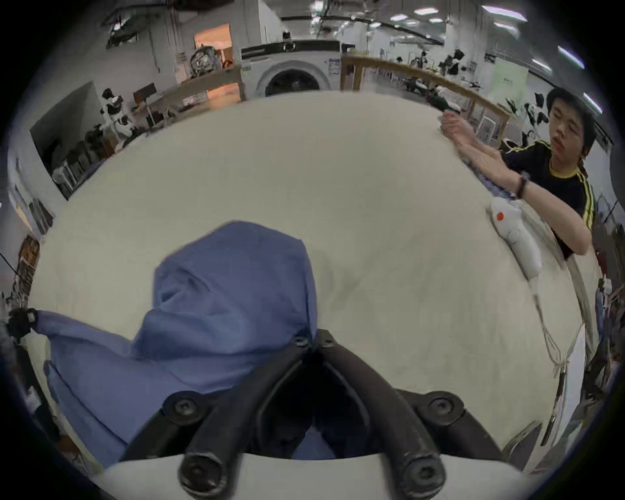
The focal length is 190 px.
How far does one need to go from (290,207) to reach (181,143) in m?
0.445

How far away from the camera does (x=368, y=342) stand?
0.436ft

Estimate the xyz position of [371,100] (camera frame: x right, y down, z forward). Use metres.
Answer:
(0.209, -0.528, 0.492)

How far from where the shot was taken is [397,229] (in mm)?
189

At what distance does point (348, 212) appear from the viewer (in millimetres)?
203

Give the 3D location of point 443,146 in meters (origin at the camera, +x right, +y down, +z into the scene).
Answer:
(0.304, -0.240, 0.314)

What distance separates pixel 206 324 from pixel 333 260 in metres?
0.153

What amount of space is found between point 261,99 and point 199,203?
59.8 cm

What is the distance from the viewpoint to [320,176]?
23.9 centimetres

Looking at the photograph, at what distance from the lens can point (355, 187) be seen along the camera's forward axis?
0.740 ft

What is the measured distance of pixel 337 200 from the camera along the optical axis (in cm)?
21.3

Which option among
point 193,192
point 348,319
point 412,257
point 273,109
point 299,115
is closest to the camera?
point 348,319

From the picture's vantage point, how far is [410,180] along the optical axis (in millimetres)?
236

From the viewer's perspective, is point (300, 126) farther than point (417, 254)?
Yes

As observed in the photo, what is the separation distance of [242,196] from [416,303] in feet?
0.765

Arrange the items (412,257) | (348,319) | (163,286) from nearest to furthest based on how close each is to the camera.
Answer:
1. (348,319)
2. (412,257)
3. (163,286)

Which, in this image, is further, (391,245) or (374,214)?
(374,214)

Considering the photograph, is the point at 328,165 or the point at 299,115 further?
the point at 299,115

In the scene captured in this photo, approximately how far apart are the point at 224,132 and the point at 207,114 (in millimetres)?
355

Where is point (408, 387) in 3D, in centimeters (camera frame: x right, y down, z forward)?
(7.8, 11.1, 10.9)

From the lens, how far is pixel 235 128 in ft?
1.209

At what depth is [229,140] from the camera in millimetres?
328

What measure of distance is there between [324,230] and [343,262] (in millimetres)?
41
